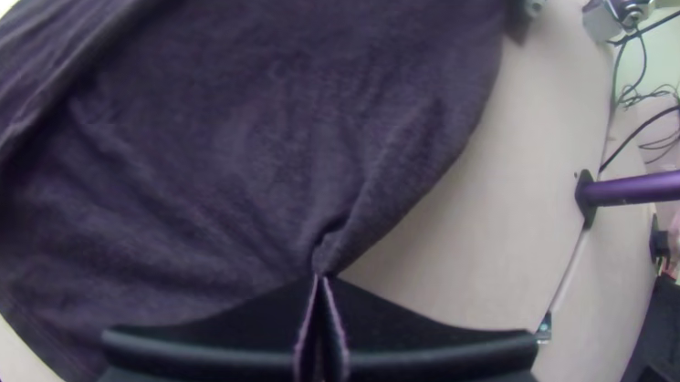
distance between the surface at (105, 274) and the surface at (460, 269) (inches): 9.1
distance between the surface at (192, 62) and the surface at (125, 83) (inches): 1.8
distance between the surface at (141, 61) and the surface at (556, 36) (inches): 17.8
